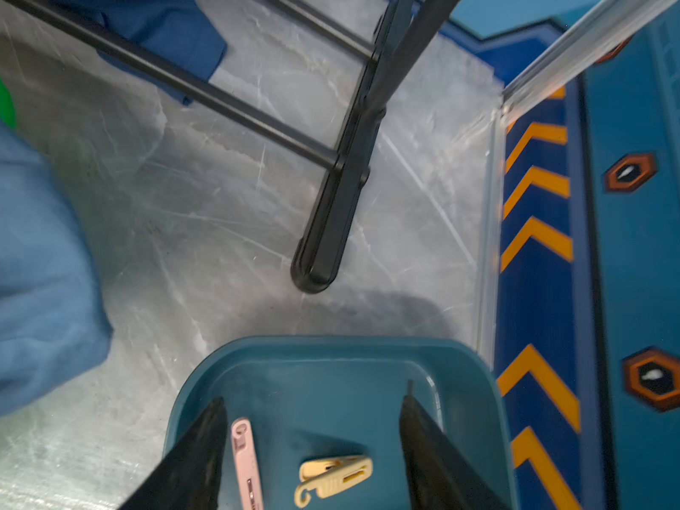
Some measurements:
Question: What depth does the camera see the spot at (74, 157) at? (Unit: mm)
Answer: About 222 mm from the camera.

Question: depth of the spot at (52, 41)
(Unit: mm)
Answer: It's roughly 235 mm from the lens.

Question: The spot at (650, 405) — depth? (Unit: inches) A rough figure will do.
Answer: Somewhere near 10 in.

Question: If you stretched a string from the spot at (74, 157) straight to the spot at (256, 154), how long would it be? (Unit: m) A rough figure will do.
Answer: That's roughly 0.15 m.

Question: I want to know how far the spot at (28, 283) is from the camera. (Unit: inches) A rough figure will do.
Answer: That's 3 in.

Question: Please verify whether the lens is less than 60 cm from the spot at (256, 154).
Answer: Yes

